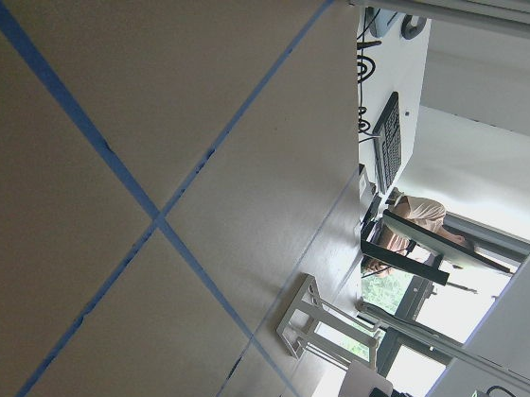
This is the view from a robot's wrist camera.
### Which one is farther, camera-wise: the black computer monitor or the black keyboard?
the black keyboard

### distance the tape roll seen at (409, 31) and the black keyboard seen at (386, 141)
approx. 314 millimetres

